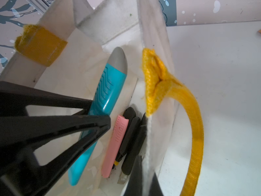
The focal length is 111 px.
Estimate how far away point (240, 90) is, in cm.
24.2
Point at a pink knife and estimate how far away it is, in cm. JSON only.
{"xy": [115, 145], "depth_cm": 25.0}
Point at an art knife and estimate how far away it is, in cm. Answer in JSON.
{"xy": [106, 95], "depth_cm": 10.3}
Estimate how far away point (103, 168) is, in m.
0.26
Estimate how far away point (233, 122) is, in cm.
22.7
